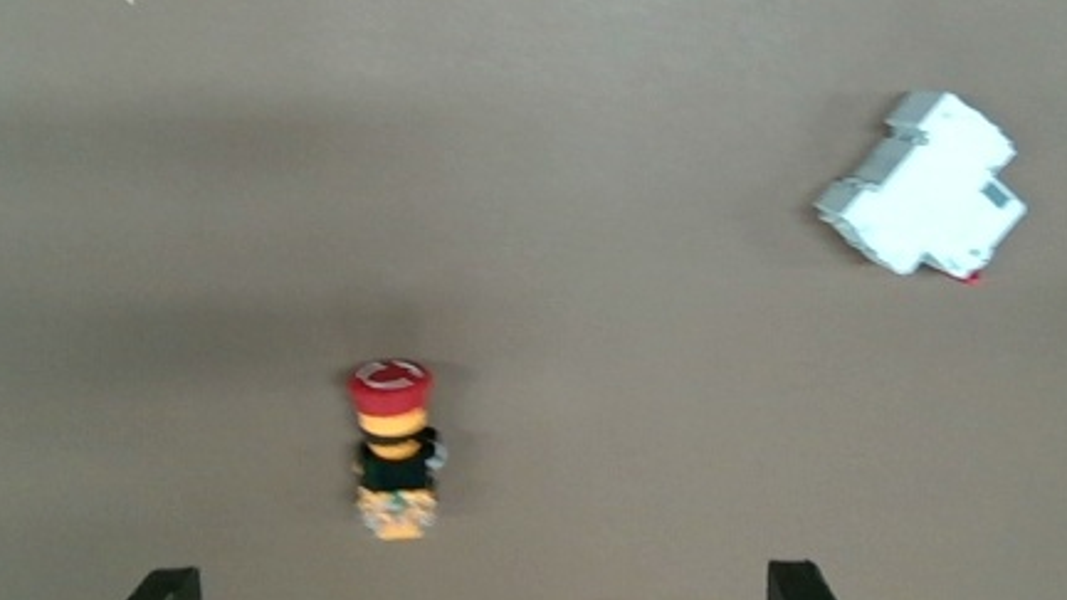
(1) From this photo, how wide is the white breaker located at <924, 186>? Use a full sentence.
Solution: The span of the white breaker located at <924, 186> from edge to edge is 7.1 centimetres.
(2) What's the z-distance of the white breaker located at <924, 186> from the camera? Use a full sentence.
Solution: Seen from the camera, the white breaker located at <924, 186> lies at a depth of 42.8 centimetres.
